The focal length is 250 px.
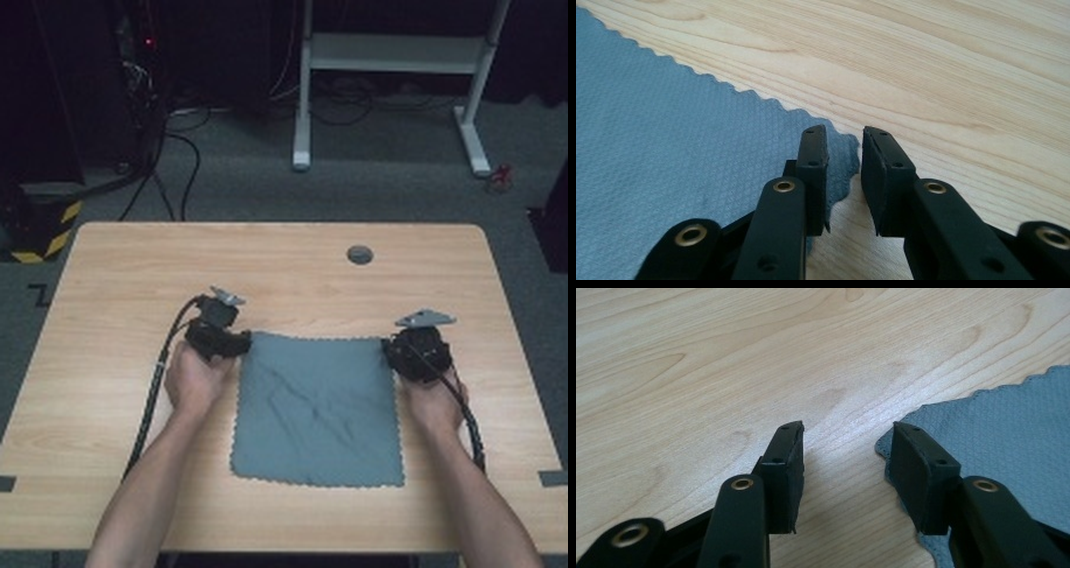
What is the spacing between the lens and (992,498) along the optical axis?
61 mm

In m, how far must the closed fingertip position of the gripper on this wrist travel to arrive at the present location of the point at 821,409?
0.022

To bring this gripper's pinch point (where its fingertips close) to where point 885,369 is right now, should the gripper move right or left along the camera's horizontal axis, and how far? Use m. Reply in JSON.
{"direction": "right", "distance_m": 0.022}

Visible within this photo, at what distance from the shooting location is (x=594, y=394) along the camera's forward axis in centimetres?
13.4

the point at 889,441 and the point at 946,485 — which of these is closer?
the point at 946,485

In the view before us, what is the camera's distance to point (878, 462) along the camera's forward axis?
0.112m

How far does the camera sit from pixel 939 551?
0.094m

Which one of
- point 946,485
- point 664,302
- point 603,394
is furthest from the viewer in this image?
point 664,302

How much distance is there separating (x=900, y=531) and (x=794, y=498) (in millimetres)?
50

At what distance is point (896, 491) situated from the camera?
10.5cm

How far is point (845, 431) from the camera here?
0.388 feet

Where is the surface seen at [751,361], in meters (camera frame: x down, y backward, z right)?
(-0.035, -0.137, -0.038)

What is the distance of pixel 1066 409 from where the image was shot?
0.116 metres

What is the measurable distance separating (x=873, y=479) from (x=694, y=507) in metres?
0.079

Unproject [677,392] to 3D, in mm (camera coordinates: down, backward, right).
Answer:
(-18, -132, -76)

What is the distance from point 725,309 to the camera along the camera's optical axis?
15.3cm

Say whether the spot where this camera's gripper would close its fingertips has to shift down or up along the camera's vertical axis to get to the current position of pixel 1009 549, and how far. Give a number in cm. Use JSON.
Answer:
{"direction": "down", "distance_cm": 1.7}

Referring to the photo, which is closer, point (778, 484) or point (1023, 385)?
point (778, 484)

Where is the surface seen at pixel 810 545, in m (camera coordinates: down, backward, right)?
(0.047, -0.101, -0.004)

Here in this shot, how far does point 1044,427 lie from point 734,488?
0.134m

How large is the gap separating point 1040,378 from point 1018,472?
52mm

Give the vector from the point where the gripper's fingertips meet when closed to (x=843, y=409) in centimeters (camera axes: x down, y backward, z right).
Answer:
(-1.6, -1.1, 0.0)

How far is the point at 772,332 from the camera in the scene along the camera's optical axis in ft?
0.471

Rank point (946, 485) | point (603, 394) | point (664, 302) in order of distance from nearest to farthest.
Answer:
1. point (946, 485)
2. point (603, 394)
3. point (664, 302)

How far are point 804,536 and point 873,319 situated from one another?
120 mm

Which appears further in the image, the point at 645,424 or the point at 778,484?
the point at 645,424

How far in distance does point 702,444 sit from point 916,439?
0.314ft
